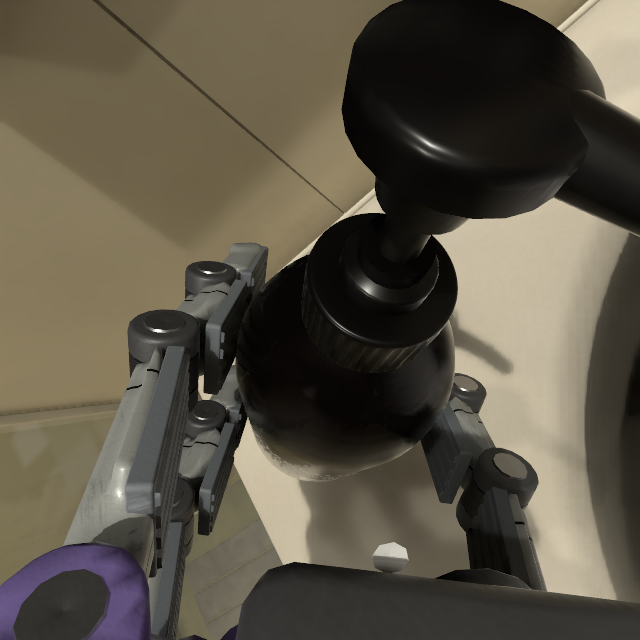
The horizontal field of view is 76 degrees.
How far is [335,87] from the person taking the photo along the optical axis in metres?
0.17

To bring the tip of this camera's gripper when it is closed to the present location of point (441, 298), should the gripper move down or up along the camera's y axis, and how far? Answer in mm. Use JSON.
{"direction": "up", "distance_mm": 23}

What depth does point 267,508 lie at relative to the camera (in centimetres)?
27.2

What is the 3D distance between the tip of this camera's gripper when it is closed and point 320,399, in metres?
0.06

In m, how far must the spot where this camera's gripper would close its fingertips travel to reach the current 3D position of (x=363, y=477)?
0.12

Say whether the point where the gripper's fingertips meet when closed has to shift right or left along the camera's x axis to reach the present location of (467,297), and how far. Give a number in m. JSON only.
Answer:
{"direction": "right", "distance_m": 0.078}

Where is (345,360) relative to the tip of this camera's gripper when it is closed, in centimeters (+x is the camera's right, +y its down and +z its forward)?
(0.1, -1.0, -6.8)

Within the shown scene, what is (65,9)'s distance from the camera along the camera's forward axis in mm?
105

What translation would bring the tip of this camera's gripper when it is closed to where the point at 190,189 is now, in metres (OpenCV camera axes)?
(-0.061, -0.075, 0.024)

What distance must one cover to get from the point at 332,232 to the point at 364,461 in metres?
0.06

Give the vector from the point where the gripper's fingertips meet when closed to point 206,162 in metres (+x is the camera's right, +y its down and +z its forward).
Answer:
(-0.052, -0.084, 0.017)

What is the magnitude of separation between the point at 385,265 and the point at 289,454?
6.8 cm

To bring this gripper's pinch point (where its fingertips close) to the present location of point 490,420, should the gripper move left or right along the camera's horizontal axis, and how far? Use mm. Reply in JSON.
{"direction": "right", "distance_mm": 86}

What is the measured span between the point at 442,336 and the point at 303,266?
40 millimetres

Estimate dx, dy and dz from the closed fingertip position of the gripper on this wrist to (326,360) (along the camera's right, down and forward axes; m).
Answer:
(-0.003, -0.009, -0.061)

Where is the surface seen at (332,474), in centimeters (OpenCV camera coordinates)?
(0.4, 5.0, 13.3)

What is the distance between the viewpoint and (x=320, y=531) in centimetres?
25.5

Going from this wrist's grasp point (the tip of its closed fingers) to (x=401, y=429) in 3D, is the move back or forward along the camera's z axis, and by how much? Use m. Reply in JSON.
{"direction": "back", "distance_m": 0.054}

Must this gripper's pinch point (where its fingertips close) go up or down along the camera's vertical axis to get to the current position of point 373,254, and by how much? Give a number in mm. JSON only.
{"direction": "up", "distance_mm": 29}

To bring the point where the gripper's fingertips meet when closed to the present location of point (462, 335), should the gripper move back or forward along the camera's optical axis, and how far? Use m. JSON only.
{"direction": "forward", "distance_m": 0.076}
